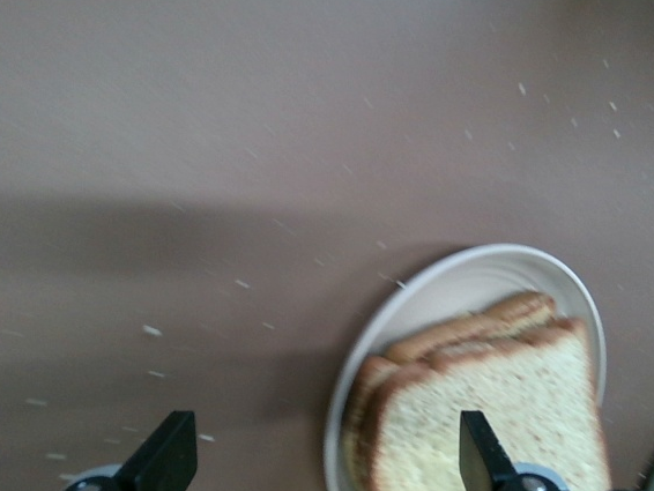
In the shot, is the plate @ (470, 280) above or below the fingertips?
The plate @ (470, 280) appears above the fingertips in the shot.
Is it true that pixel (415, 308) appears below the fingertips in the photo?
No.
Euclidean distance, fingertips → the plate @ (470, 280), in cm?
My estimate: 13.0 centimeters.
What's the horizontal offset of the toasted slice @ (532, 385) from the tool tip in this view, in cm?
Something like 10.7 centimeters right.
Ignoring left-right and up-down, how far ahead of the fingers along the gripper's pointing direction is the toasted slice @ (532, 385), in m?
Close to 0.082 meters.
